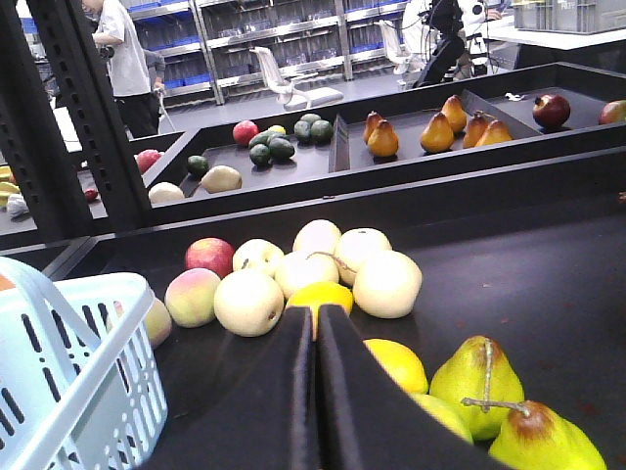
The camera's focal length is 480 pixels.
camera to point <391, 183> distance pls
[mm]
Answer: 898 millimetres.
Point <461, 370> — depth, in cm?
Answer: 39.8 centimetres.
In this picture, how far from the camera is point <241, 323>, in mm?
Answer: 581 millimetres.
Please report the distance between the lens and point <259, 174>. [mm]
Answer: 1230 millimetres.
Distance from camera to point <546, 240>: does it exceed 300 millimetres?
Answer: Yes.
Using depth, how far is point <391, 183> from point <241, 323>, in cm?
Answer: 43.8 centimetres.
